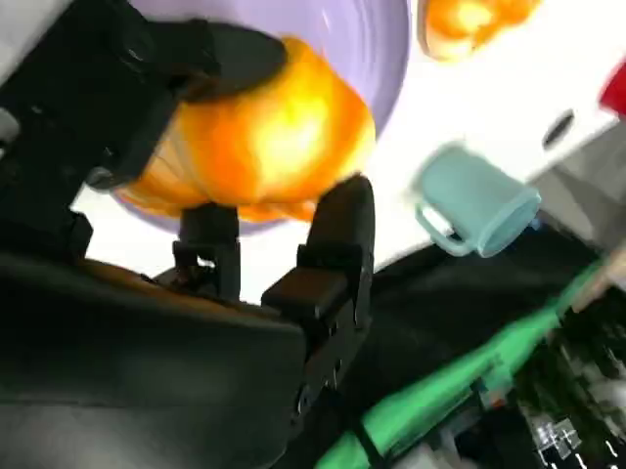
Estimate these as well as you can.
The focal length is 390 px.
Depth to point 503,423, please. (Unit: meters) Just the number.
2.880
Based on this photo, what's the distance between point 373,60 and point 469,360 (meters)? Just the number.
0.742
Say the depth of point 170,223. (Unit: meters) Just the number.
0.240
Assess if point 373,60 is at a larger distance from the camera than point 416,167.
no
